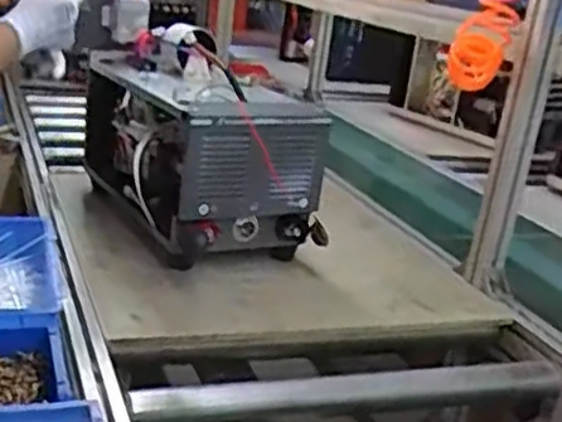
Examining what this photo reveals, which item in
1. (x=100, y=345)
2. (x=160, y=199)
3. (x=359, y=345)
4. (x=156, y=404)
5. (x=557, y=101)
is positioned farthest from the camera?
(x=557, y=101)

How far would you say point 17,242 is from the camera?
3.242 feet

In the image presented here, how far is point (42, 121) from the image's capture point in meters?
1.981

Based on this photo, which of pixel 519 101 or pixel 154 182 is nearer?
pixel 519 101

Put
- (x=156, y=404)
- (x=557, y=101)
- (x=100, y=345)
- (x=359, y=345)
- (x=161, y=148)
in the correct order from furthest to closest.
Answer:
1. (x=557, y=101)
2. (x=161, y=148)
3. (x=359, y=345)
4. (x=100, y=345)
5. (x=156, y=404)

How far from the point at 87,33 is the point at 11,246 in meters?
0.579

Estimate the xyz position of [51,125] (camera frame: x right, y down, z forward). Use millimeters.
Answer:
(-581, -217, 1977)

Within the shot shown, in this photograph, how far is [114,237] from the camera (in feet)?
4.120

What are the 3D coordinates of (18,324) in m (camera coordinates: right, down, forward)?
(-0.265, 0.114, 0.779)

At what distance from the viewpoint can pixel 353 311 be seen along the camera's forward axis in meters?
1.145

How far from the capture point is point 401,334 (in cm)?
109.6

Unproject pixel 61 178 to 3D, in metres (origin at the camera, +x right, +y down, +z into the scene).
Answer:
(-0.442, -0.066, 1.570)

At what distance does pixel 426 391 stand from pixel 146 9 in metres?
0.835

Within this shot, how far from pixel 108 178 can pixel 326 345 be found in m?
0.537

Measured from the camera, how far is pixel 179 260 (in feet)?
3.868

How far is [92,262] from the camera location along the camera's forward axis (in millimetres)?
1125

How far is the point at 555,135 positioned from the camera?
7.657 feet

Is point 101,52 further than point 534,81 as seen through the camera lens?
Yes

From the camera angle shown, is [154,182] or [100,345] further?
[154,182]

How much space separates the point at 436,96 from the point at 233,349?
167.5cm

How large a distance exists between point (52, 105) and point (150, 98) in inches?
36.67

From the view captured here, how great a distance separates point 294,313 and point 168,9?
687 mm

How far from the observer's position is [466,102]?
7.633ft
